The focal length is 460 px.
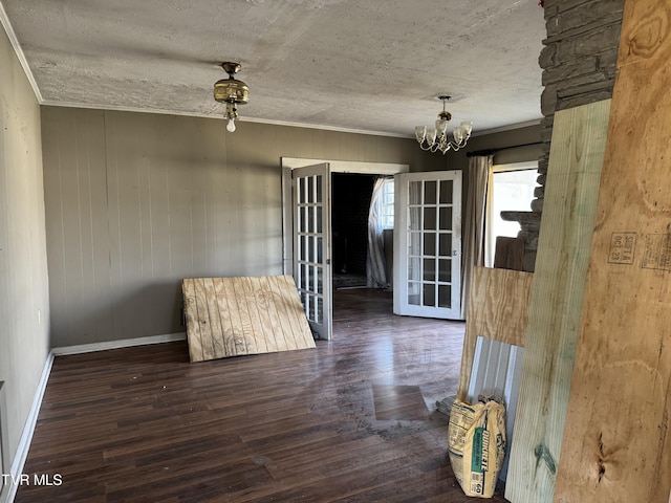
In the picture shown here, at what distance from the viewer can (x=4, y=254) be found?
2.45 meters

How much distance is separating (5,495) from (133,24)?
8.21ft

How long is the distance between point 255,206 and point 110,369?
2.35 m

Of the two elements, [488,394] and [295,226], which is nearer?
[488,394]

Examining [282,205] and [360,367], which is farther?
[282,205]

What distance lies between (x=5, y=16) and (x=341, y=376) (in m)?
3.31

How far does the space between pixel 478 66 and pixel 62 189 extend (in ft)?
13.1

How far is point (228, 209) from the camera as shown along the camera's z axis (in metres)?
5.34

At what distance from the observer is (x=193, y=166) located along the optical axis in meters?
5.13

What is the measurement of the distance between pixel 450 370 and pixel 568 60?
9.14 ft

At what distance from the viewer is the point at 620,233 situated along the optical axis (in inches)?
67.7

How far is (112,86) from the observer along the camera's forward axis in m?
3.95

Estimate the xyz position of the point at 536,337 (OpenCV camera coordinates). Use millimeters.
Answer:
(910, 392, 2088)

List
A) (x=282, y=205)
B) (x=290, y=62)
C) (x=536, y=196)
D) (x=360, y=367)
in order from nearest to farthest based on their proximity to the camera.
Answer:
(x=536, y=196) → (x=290, y=62) → (x=360, y=367) → (x=282, y=205)

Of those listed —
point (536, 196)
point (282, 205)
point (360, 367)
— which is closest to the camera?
point (536, 196)

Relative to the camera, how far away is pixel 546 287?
81.0 inches

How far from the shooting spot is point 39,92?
162 inches

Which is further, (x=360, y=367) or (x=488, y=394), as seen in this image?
(x=360, y=367)

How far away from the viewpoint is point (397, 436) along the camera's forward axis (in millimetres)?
2852

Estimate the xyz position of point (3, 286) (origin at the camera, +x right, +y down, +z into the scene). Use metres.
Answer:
(-1.71, 0.18, 2.38)

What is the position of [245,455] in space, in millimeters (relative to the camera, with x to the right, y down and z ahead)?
(-513, 1166, 2633)

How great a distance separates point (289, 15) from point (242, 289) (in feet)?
10.6

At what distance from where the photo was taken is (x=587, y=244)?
1.90 meters
